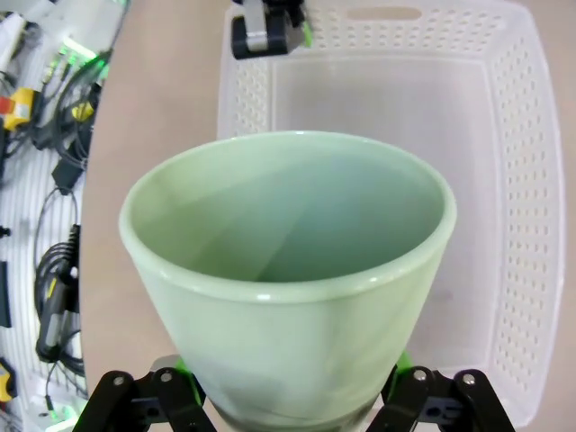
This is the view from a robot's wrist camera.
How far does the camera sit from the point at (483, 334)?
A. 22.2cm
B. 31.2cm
A
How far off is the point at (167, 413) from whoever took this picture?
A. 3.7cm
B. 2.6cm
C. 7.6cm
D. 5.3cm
C
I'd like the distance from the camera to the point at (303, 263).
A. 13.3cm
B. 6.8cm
A
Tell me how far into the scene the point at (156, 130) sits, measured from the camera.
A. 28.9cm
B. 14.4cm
A
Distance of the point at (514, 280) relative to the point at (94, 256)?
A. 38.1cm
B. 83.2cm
A
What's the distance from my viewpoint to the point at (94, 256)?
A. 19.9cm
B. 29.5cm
B
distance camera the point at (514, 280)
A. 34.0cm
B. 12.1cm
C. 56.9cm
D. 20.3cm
D
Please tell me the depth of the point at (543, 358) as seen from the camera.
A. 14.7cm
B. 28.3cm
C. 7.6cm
A
